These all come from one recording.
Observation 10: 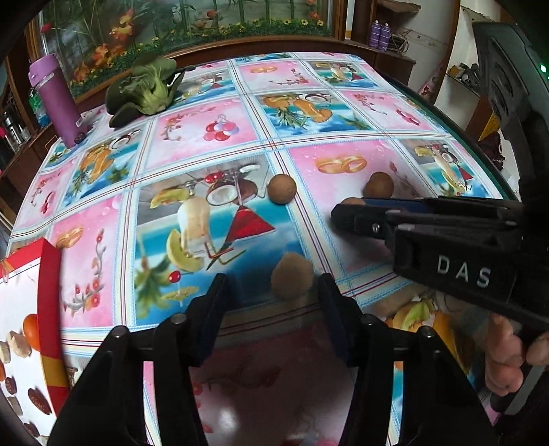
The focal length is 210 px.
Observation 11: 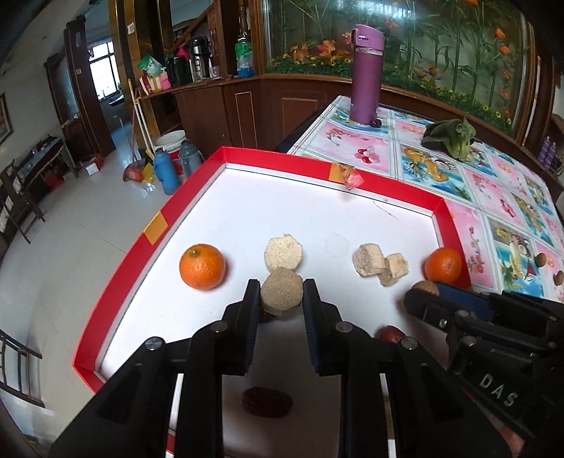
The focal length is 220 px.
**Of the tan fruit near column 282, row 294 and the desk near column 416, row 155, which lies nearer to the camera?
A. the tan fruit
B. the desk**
A

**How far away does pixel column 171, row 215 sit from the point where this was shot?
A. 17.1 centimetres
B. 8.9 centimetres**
A

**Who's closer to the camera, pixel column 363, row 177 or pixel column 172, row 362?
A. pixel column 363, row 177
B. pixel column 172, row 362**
B

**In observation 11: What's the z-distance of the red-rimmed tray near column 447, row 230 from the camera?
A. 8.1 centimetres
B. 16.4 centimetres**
B

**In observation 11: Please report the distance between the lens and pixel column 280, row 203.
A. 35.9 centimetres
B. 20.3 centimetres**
B

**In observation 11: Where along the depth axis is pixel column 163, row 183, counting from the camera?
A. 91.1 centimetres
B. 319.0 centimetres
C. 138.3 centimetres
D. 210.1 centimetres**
C

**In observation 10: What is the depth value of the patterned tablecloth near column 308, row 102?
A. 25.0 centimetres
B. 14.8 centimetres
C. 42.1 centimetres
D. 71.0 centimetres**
A

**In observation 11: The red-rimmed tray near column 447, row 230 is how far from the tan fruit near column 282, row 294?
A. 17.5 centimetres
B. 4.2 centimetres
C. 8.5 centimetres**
A

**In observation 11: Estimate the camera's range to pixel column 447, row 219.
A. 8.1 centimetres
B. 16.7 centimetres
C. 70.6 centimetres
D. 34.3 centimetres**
B

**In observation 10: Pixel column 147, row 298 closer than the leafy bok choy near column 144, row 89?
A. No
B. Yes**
B

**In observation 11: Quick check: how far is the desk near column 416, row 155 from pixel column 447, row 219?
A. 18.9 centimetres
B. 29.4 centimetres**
A

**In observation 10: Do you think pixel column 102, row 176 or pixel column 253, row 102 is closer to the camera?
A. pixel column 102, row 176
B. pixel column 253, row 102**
A

